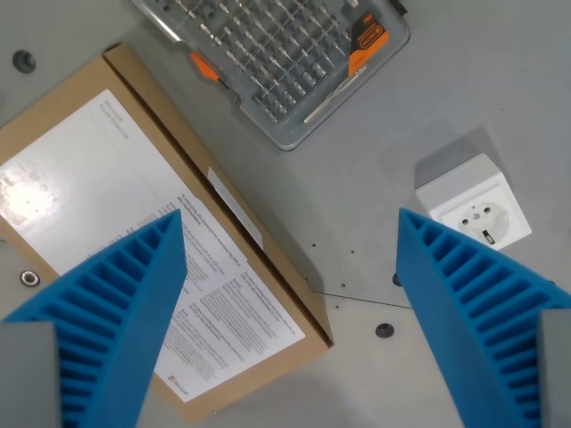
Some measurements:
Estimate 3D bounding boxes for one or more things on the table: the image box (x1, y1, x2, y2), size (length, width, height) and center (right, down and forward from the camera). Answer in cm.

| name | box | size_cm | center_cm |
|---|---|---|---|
| white power socket | [416, 153, 531, 250] | [6.3, 6.1, 5.2] | [15.2, -0.5, 44.5] |

